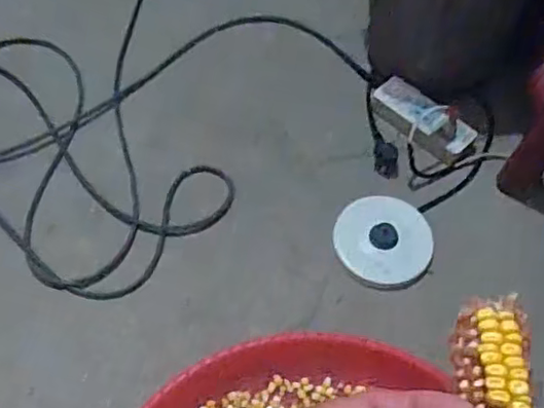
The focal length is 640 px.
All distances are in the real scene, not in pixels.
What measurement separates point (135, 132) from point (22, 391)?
0.37 m

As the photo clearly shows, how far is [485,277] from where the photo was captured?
792mm

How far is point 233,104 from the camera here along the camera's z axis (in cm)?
91.6

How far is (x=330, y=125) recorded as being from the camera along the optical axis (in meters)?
0.91

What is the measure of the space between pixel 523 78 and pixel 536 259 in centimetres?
25.9

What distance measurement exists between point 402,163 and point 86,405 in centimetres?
50.0

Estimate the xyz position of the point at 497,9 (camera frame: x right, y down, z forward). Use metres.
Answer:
(0.300, -0.258, 0.882)

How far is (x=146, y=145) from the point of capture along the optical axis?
877 millimetres

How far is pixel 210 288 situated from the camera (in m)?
0.78

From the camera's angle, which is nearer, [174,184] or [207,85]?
[174,184]

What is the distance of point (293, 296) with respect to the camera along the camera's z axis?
0.77 meters

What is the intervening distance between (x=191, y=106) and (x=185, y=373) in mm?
400

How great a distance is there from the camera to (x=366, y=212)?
824 millimetres

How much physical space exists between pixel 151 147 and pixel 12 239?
21.7cm

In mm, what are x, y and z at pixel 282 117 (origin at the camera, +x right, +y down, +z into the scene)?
(14, -122, 917)

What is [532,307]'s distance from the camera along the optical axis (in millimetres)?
789

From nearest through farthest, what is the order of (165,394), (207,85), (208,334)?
(165,394) < (208,334) < (207,85)

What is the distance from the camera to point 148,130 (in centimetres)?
89.3

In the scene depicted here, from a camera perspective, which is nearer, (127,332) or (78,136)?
(127,332)

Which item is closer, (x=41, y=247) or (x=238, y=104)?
(x=41, y=247)

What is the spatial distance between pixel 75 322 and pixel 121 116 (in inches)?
12.01

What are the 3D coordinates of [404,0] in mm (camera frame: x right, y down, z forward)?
(184, -282, 914)

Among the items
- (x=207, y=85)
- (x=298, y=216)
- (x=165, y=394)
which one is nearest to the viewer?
(x=165, y=394)
